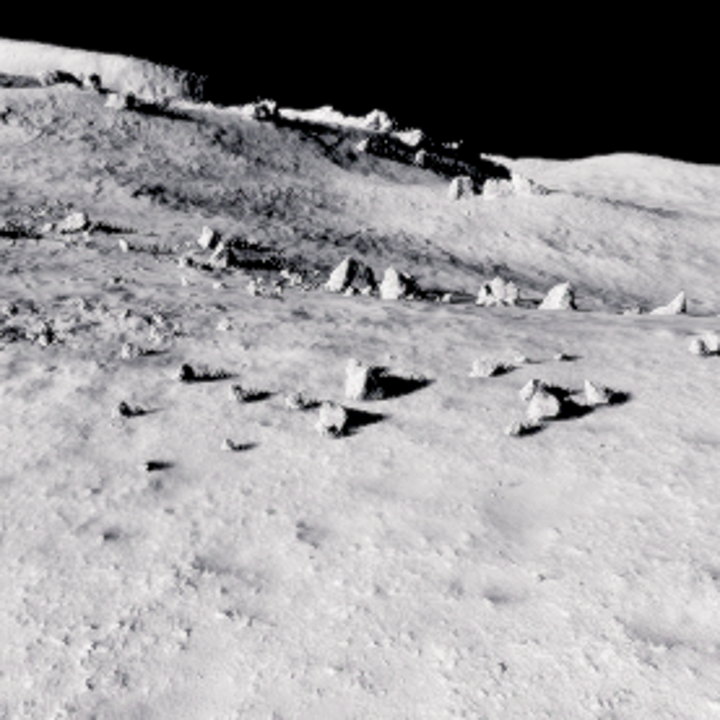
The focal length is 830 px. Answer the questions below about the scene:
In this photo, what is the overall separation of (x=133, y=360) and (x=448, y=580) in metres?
10.1

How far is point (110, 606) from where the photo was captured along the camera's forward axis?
7580 mm

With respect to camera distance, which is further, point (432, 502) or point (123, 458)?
point (123, 458)

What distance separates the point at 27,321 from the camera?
20279mm

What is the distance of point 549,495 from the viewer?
8.88 m

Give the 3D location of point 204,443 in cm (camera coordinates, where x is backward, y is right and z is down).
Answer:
(-1143, -203, 117)

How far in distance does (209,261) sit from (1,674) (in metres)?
37.4

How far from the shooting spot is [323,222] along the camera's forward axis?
7690 centimetres

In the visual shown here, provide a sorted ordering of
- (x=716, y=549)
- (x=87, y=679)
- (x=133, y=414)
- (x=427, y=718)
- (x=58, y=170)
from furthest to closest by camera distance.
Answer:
(x=58, y=170) > (x=133, y=414) > (x=716, y=549) > (x=87, y=679) > (x=427, y=718)

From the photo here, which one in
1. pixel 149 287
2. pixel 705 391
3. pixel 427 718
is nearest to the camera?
pixel 427 718

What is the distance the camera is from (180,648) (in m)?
6.89

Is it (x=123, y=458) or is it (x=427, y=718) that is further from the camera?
(x=123, y=458)

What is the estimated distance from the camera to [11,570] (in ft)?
27.4

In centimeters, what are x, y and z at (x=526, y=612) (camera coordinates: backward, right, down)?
(-680, 143, 216)

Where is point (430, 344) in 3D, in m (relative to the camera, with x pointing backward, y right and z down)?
(-16.00, 1.40, -0.24)

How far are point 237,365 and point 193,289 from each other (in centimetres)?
1406

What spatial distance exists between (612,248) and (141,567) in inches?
2807

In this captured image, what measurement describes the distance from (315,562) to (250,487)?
212cm

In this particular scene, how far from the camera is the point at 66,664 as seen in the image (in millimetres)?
6850

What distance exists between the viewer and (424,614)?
6.97 metres

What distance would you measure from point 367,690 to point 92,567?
3.39m

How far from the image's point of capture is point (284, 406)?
12.7m
